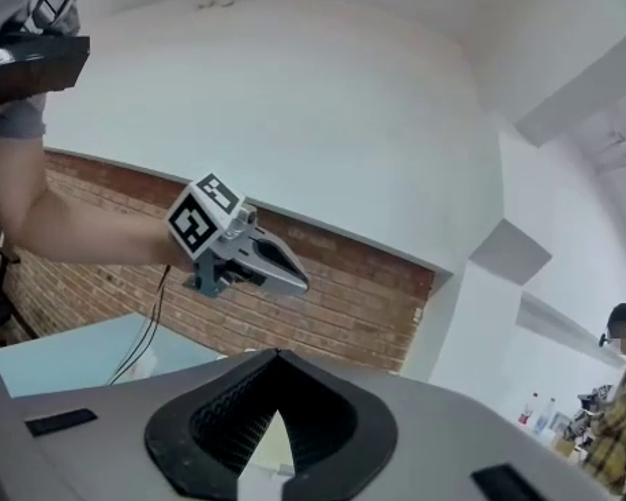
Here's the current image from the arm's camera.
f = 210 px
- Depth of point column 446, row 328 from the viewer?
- 28.7 in.
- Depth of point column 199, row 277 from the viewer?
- 9.2 in.
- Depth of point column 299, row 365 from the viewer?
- 3.7 in.
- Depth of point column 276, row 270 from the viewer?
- 9.9 in.
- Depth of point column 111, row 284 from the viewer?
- 29.2 in.
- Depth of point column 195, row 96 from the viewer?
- 29.0 in.
